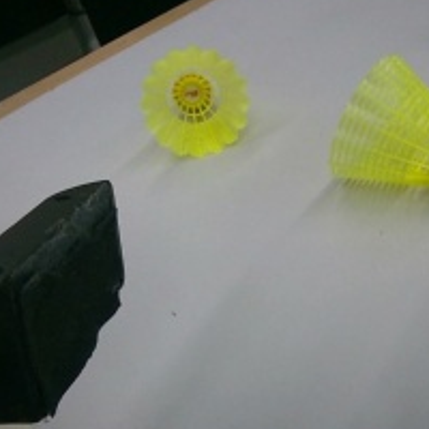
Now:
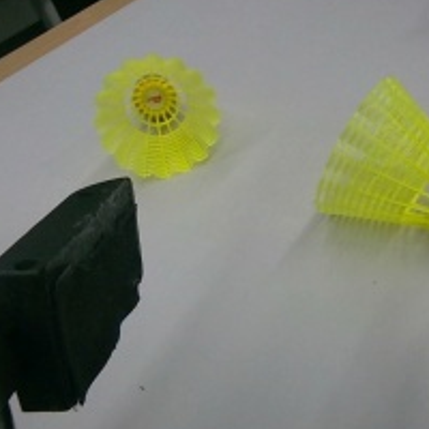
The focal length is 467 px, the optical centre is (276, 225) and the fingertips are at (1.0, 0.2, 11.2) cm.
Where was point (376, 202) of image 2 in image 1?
[382, 160]
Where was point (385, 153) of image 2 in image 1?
[389, 114]
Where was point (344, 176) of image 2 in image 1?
[354, 136]
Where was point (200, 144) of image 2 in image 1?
[231, 129]
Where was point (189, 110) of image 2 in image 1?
[222, 101]
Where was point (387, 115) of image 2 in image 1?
[391, 83]
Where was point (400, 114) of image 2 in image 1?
[403, 83]
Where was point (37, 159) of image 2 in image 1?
[87, 145]
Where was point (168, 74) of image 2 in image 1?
[204, 67]
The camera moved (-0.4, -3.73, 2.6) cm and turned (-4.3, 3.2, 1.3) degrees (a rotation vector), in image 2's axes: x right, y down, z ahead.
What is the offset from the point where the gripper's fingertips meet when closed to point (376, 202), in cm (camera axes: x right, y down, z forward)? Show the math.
In image 1: (382, 160)
Lens distortion: small
Without the rotation = (382, 160) rotated by (4.3, -3.2, -1.3) degrees = (354, 123)
Disparity in y = 123 − 202 = -79 px
Pixels from centre = 123 − 225 = -102 px
Depth = (focal length × move down − pixels from centre × move ahead) ÷ disparity = (467 × (-3.73) − (-102) × 2.6) ÷ (-79) = (-1741.91 − (-265.2)) ÷ (-79) = -1476.71 ÷ (-79) = 18.7 cm
Right of the camera = (x − centre x) × depth ÷ focal length = (376 − 276) × 18.7 ÷ 467 = 4.0 cm
Down from the camera = (y − centre y) × depth ÷ focal length = (202 − 225) × 18.7 ÷ 467 = -0.9 cm
From the fingertips = (right, down, depth) − fingertips = (4.0, -0.9, 18.7) − (1.0, 0.2, 11.2) = (3.0, -1.1, 7.5) cm
Between the fingers? no
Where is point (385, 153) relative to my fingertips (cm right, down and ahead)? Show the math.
In image 1: (389, 114)
Lens distortion: small
Without the rotation = (389, 114) rotated by (4.3, -3.2, -1.3) degrees = (361, 75)
Disparity in y = 75 − 153 = -78 px
Pixels from centre = 75 − 225 = -150 px
Depth = (focal length × move down − pixels from centre × move ahead) ÷ disparity = (467 × (-3.73) − (-150) × 2.6) ÷ (-78) = (-1741.91 − (-390)) ÷ (-78) = -1351.91 ÷ (-78) = 17.3 cm
Right of the camera = (x − centre x) × depth ÷ focal length = (385 − 276) × 17.3 ÷ 467 = 4.0 cm
Down from the camera = (y − centre y) × depth ÷ focal length = (153 − 225) × 17.3 ÷ 467 = -2.7 cm
From the fingertips = (right, down, depth) − fingertips = (4.0, -2.7, 17.3) − (1.0, 0.2, 11.2) = (3.0, -2.9, 6.1) cm
Between the fingers? no
